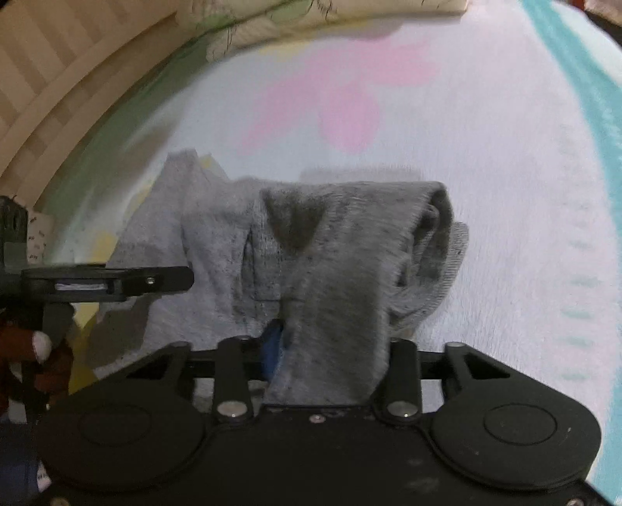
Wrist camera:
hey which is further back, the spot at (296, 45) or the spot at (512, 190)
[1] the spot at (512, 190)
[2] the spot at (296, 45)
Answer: 2
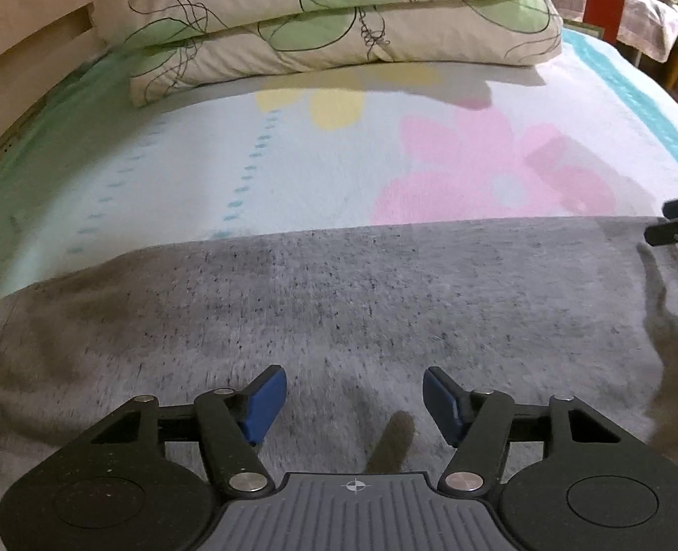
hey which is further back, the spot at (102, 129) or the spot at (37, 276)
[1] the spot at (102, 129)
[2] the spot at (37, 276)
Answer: 1
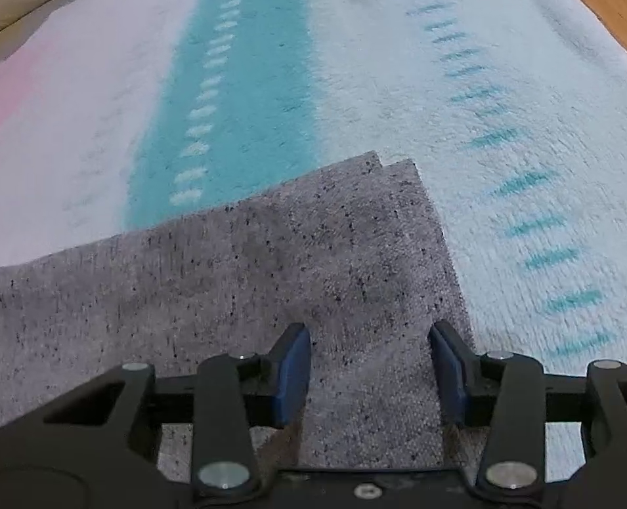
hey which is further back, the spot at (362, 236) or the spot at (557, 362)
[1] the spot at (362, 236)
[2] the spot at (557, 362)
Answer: 1
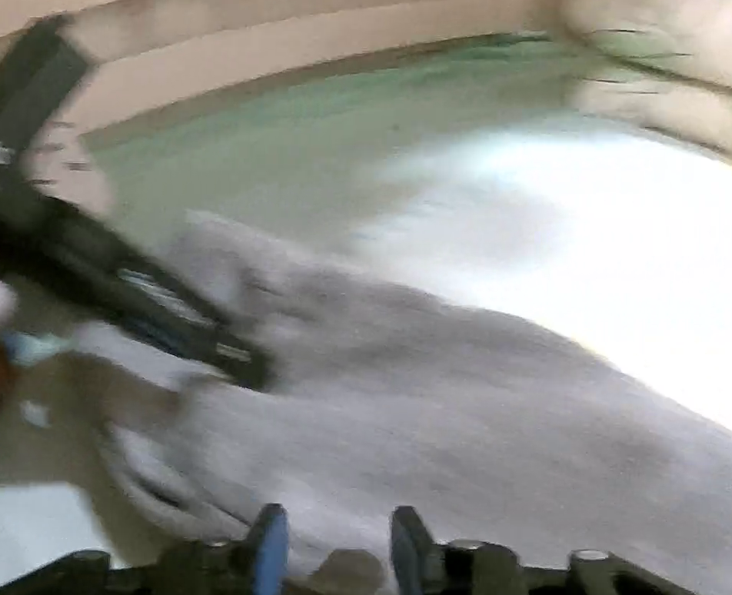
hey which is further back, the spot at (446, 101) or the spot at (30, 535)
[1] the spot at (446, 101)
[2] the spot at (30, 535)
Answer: 1
